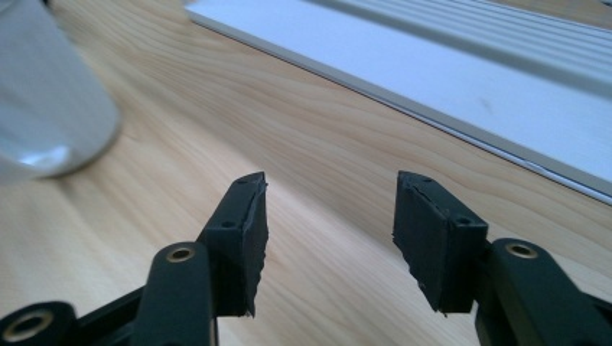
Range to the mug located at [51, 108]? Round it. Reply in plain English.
Roughly 7 inches.
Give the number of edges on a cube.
12 edges
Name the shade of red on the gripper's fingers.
They aren't red; they're black.
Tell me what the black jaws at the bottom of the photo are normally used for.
They are used for gripping and holding objects.
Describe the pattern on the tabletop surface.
Light wood grain streaks.
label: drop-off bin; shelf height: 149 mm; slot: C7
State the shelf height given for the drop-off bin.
The shelf height given is 149 mm.
